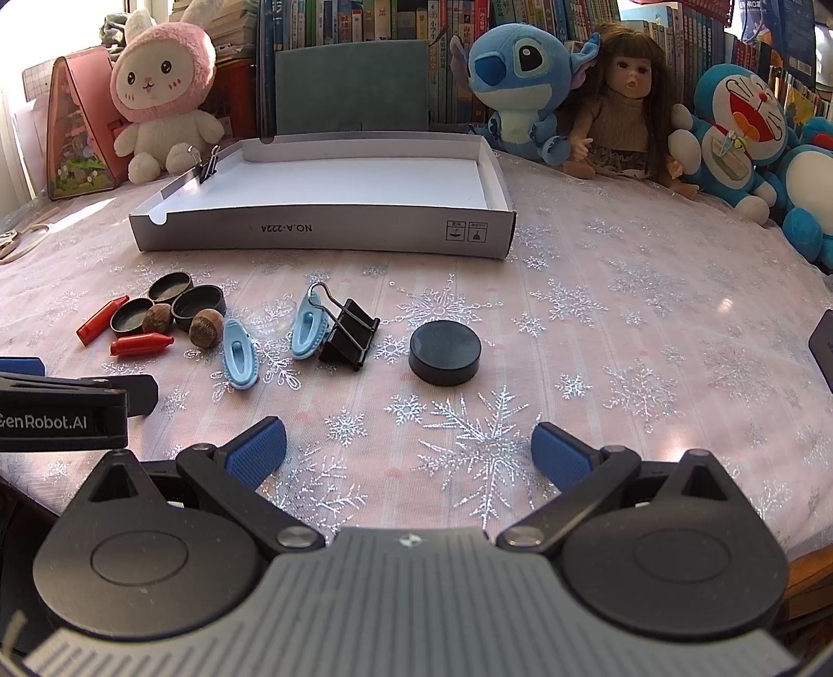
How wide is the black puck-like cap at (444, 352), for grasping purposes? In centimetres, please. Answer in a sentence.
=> A grasp on the black puck-like cap at (444, 352) requires a jaw opening of about 3.2 cm.
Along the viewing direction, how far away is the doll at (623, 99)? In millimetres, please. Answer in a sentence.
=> The estimated depth of the doll at (623, 99) from the camera is 385 mm.
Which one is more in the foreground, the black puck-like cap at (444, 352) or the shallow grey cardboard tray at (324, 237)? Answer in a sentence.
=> Of the black puck-like cap at (444, 352) and the shallow grey cardboard tray at (324, 237), nearest the camera position is the black puck-like cap.
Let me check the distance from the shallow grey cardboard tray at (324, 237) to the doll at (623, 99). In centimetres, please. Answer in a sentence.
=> The distance separating the shallow grey cardboard tray at (324, 237) and the doll at (623, 99) is roughly 43.5 cm.
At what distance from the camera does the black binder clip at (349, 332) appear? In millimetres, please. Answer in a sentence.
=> The black binder clip at (349, 332) is at a depth of 186 mm.
